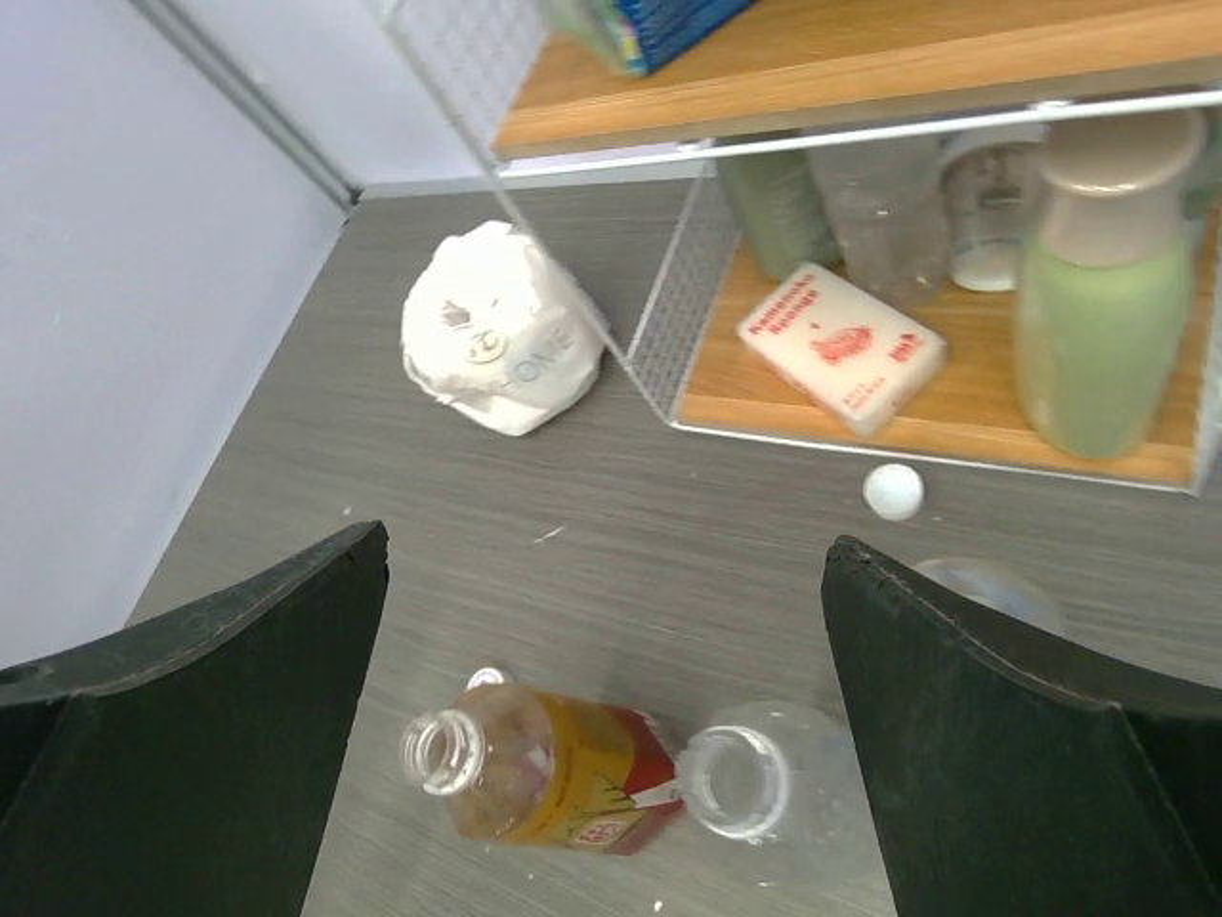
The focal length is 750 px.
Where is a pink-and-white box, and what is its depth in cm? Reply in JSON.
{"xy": [841, 344], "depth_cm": 44.7}
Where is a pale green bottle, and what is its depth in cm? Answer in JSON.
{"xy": [1104, 306], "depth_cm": 29.1}
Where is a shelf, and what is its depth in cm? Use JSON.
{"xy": [974, 405], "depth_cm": 42.4}
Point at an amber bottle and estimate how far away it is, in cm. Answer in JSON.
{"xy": [554, 765], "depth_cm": 31.1}
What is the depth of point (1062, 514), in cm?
39.1
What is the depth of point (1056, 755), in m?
0.07
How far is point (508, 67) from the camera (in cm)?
36.8
